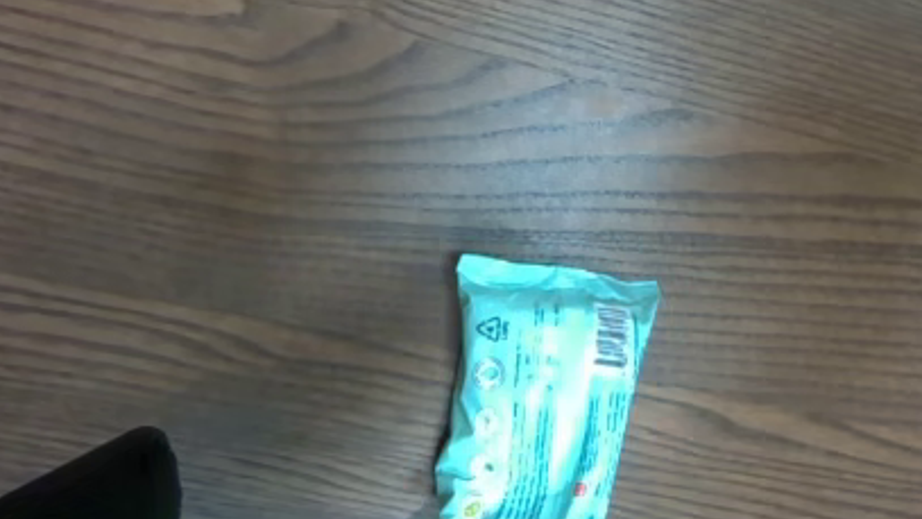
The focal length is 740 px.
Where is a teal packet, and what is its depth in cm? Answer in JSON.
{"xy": [556, 320], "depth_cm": 28.7}
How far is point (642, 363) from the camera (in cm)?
31.9
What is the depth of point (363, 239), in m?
0.29
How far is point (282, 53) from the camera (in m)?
0.28
